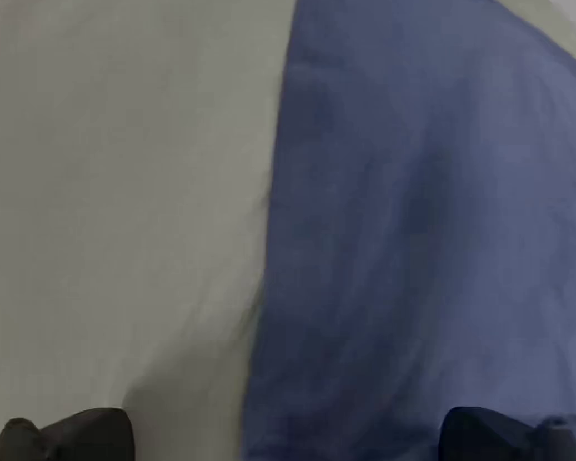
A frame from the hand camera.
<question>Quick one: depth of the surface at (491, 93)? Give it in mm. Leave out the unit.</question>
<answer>173</answer>
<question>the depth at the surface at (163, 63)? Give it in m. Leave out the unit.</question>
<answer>0.15</answer>
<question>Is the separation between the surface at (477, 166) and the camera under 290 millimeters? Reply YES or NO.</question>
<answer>YES</answer>
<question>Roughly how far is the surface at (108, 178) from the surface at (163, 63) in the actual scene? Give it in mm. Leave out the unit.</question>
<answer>71</answer>
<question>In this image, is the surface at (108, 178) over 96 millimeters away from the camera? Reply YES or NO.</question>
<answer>YES</answer>
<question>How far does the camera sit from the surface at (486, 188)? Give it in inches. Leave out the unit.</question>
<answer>6</answer>
